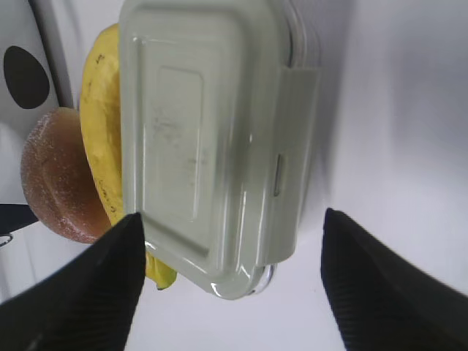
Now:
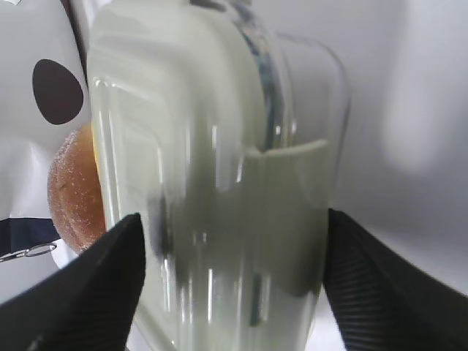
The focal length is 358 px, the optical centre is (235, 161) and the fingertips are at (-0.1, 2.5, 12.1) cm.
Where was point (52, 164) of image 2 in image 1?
[26, 144]
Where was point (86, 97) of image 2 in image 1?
[52, 86]
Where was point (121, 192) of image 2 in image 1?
[147, 132]
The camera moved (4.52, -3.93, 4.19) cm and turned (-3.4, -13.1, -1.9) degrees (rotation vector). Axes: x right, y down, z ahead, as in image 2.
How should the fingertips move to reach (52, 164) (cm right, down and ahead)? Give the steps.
Same point in image 1: (26, 144)
Lens distortion: small
Corrected for the turn = (26, 144) rotated by (3.4, 13.1, 1.9) degrees = (125, 120)
Disparity in x = 125 - 52 = 73 px
Pixels from centre = 125 - 235 = -110 px
Depth = (focal length * move right - pixels from centre * move ahead) / disparity = (358 * 4.52 - (-110) * 4.19) / 73 = (1618.16 - (-460.9)) / 73 = 2079.06 / 73 = 28.5 cm
Right of the camera = (x - centre x) * depth / focal length = (52 - 235) * 28.5 / 358 = -14.6 cm
Down from the camera = (y - centre y) * depth / focal length = (164 - 161) * 28.5 / 358 = 0.2 cm
From the fingertips = (right, down, depth) - fingertips = (-14.6, 0.2, 28.5) - (-0.1, 2.5, 12.1) = (-14.5, -2.3, 16.4) cm
Between the fingers? no
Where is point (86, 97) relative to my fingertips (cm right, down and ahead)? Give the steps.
Same point in image 1: (52, 86)
Lens distortion: small
Corrected for the turn = (52, 86) rotated by (3.4, 13.1, 1.9) degrees = (147, 66)
Disparity in x = 147 - 86 = 61 px
Pixels from centre = 147 - 235 = -88 px
Depth = (focal length * move right - pixels from centre * move ahead) / disparity = (358 * 4.52 - (-88) * 4.19) / 61 = (1618.16 - (-368.72)) / 61 = 1986.88 / 61 = 32.6 cm
Right of the camera = (x - centre x) * depth / focal length = (86 - 235) * 32.6 / 358 = -13.6 cm
Down from the camera = (y - centre y) * depth / focal length = (97 - 161) * 32.6 / 358 = -5.8 cm
From the fingertips = (right, down, depth) - fingertips = (-13.6, -5.8, 32.6) - (-0.1, 2.5, 12.1) = (-13.5, -8.3, 20.5) cm
Between the fingers? no
